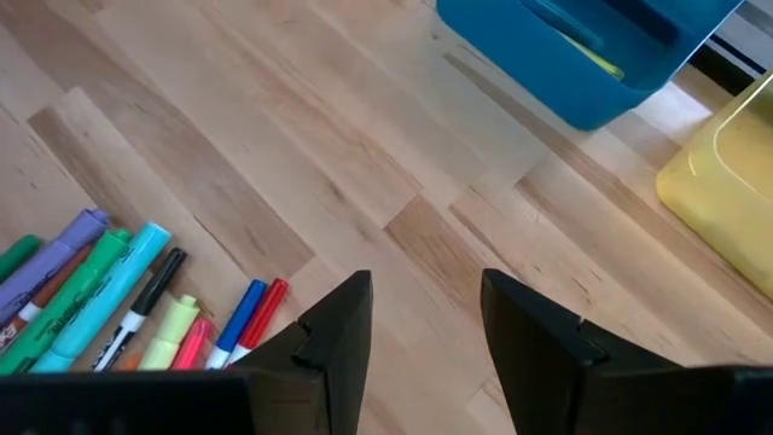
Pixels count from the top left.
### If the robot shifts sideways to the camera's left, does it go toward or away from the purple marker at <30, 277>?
toward

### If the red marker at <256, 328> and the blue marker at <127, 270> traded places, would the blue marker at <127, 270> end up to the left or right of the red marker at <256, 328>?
right

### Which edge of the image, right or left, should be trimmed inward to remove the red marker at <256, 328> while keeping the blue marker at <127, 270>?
right

